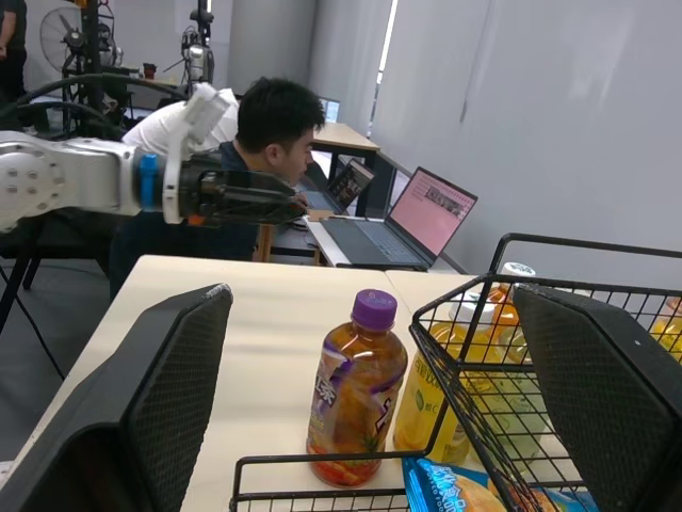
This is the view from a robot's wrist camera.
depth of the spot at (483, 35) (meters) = 1.259
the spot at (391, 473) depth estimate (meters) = 0.339
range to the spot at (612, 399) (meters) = 0.068
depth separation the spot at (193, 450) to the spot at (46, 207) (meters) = 0.237
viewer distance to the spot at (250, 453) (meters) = 0.341
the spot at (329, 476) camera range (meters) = 0.322
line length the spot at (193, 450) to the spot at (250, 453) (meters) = 0.297
